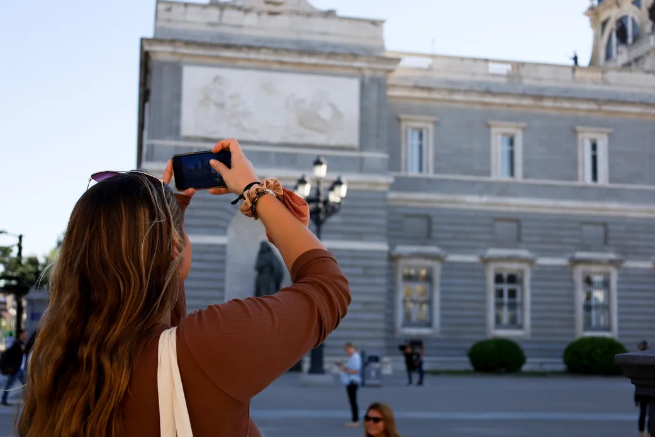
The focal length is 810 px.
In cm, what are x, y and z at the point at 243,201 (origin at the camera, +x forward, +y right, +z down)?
(217, -23, -4)

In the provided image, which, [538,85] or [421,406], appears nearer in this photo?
[421,406]

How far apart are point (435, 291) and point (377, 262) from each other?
3.57 metres

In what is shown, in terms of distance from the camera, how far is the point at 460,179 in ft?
112

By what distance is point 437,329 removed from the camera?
32.9 m

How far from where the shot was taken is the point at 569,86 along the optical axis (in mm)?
36036

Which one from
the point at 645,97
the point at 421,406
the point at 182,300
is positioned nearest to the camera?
the point at 182,300

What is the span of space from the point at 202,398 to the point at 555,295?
3401 cm

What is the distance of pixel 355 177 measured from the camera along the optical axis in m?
30.8

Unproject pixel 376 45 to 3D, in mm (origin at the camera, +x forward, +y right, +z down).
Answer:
(31841, 1919, -6778)

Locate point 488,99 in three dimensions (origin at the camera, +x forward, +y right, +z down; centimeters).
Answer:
(3437, 680, -503)

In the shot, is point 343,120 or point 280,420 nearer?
point 280,420

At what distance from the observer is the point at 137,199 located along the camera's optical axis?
6.52 feet

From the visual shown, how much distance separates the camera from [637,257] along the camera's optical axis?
3528 centimetres

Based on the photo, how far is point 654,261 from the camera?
1390 inches

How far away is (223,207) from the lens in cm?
2997

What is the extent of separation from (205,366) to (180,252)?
33cm

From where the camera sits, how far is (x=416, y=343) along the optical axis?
31848mm

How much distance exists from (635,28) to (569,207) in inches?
664

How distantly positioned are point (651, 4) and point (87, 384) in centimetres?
4828

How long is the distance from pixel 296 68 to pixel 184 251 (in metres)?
29.4

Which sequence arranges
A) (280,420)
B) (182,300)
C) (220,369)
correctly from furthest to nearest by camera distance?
(280,420), (182,300), (220,369)

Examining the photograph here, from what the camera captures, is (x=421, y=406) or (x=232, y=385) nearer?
(x=232, y=385)
